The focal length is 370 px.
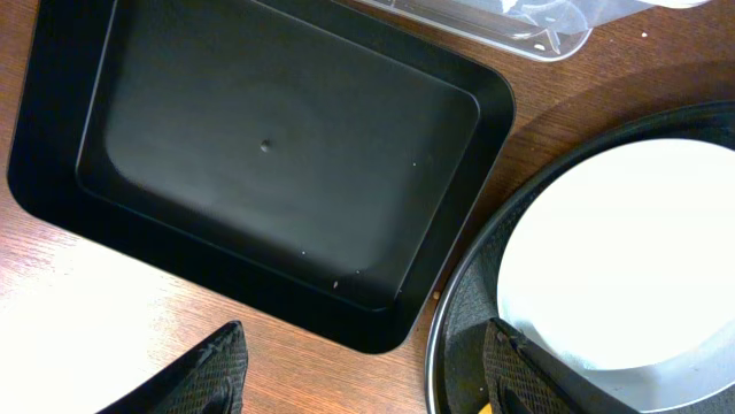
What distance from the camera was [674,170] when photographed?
24.0cm

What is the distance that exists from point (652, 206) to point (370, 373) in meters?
0.232

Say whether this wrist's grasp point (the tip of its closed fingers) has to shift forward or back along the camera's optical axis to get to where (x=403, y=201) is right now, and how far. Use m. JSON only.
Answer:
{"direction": "forward", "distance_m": 0.162}

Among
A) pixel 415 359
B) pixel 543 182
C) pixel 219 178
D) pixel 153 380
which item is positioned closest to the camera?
pixel 153 380

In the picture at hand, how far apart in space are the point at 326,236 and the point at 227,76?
12.7 cm

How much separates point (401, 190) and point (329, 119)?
0.068 metres

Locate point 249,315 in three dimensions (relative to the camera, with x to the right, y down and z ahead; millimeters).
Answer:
(-91, 83, 286)

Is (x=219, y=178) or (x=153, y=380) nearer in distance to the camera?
(x=153, y=380)

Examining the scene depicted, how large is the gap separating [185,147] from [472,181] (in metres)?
0.196

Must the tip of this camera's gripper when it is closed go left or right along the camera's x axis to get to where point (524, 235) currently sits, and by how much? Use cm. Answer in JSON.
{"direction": "right", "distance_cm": 10.3}

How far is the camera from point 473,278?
0.867ft

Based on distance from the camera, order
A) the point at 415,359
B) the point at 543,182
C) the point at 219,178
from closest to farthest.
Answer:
the point at 543,182 → the point at 219,178 → the point at 415,359

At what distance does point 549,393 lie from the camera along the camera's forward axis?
0.063m

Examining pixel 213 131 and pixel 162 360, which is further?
pixel 162 360

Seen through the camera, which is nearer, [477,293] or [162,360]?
[477,293]

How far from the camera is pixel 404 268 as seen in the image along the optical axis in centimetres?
26.8

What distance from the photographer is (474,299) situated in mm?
268

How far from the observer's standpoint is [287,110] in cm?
25.0

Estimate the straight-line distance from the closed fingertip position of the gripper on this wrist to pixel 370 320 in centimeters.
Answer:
18.1

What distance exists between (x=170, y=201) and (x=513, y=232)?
24.0cm

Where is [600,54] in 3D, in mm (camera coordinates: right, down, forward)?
(146, -97, 234)

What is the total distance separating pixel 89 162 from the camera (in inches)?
10.47

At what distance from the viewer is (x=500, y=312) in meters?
0.256

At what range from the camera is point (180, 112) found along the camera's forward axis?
0.835 feet

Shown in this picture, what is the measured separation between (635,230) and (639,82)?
97 millimetres

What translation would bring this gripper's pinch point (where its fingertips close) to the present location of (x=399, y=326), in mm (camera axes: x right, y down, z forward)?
(22, 46, 159)

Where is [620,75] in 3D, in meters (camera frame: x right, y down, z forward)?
(0.161, -0.085, 0.235)
